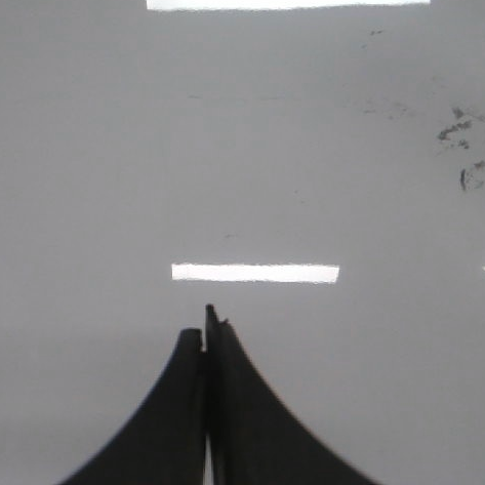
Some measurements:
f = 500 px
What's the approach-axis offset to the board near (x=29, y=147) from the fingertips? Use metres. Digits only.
0.25
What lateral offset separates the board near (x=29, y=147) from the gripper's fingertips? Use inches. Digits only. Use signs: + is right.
-5
